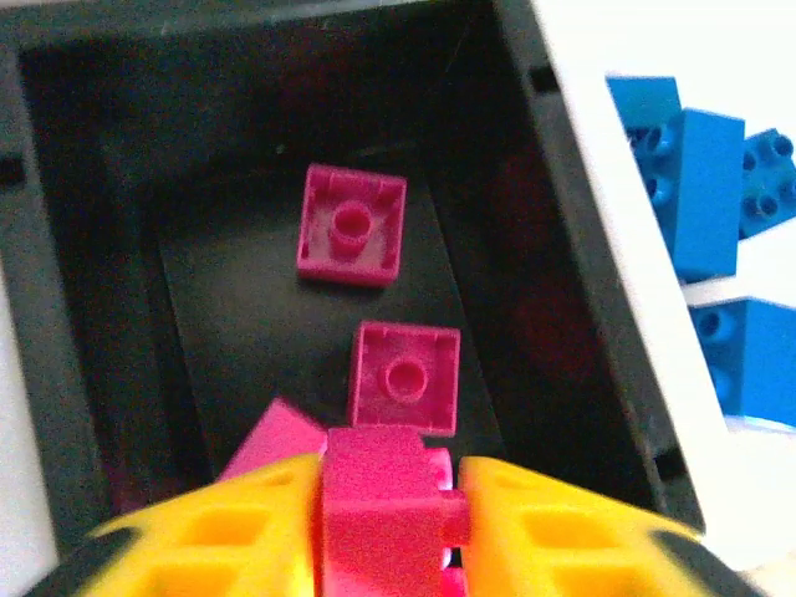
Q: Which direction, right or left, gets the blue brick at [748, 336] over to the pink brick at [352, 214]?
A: left
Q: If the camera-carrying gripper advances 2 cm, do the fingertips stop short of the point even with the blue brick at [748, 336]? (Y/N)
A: Y
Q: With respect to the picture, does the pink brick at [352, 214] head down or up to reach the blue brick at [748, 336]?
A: down
